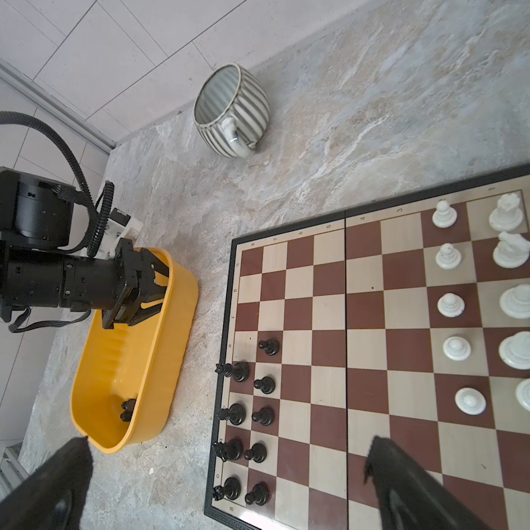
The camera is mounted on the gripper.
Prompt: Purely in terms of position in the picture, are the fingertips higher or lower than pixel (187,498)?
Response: Higher.

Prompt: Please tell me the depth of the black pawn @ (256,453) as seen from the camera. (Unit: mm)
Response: 277 millimetres.

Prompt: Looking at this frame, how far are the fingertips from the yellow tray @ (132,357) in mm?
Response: 413 millimetres.

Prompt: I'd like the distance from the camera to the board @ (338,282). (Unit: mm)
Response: 283 millimetres.

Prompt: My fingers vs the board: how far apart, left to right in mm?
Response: Right by 109 millimetres.

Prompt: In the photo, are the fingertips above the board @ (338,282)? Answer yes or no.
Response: No.

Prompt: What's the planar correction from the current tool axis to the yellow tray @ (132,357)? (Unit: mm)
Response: Left by 146 millimetres and down by 222 millimetres.

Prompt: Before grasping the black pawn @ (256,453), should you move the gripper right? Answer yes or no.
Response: Yes.

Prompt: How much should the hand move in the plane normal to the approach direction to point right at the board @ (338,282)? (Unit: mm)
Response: Right by 109 millimetres and down by 38 millimetres.

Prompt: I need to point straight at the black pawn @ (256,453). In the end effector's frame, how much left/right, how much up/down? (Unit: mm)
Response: Right by 30 millimetres and down by 168 millimetres.

